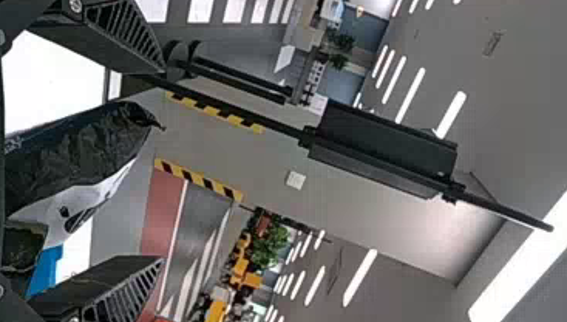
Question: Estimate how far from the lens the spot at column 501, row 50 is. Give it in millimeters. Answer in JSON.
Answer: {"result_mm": 3336}

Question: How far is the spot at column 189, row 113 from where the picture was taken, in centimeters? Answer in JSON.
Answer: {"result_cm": 247.1}

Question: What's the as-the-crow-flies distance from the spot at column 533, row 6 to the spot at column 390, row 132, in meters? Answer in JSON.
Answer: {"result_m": 2.578}

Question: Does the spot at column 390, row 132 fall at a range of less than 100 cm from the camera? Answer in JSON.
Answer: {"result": false}

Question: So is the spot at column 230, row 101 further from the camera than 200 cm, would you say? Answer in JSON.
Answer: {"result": true}

